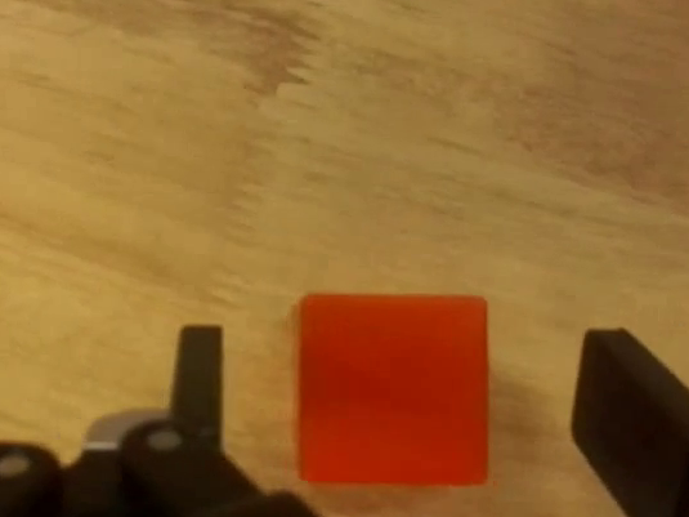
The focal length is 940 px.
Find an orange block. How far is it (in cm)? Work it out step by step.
Position in the image: (394, 391)
Edges: (296, 390), (488, 390)
Size in the image = 488 - 296 = 192 px
Physical size ≈ 3.3 cm
Depth = focal length · physical size / size in the image = 940 · 3.3 / 192 = 16.2 cm
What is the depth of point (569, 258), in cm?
19.2
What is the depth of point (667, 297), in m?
0.191
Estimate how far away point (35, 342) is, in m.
0.194
